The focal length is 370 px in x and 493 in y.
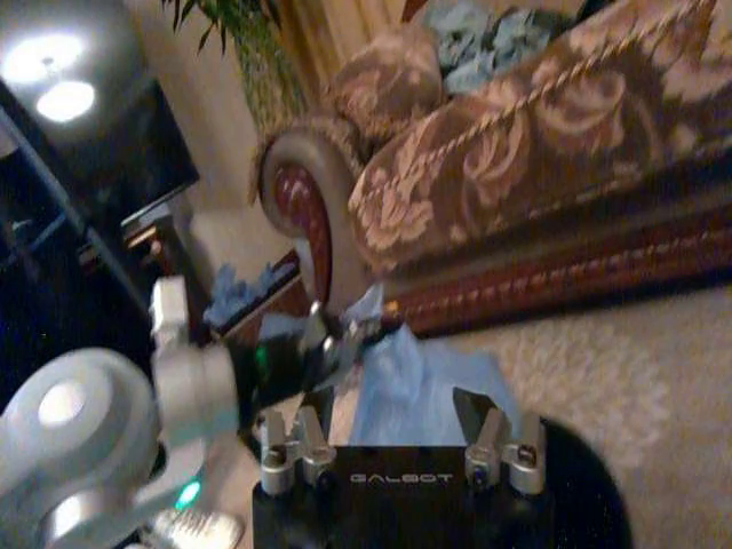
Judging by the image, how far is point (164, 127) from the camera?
84.63 inches

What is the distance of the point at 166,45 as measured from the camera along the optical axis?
2188 millimetres

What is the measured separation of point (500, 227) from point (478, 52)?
69.6cm

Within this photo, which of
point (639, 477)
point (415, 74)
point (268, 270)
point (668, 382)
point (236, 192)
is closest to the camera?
point (639, 477)

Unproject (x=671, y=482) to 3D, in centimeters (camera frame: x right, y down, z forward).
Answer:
(44.1, 21.8, 54.0)

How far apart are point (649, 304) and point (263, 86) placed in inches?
75.94

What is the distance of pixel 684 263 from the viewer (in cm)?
70.6

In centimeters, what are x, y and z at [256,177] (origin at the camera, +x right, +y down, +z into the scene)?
(-33.4, -23.4, 109.9)

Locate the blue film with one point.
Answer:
(423,379)

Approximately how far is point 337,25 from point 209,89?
2.913ft

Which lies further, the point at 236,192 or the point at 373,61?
the point at 236,192

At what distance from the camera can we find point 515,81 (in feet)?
2.332

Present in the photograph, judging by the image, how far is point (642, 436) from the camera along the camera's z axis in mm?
610

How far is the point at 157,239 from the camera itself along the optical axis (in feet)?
6.654

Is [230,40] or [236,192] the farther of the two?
[236,192]

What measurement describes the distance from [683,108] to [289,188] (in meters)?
0.876

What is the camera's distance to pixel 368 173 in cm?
92.5

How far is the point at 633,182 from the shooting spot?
633mm
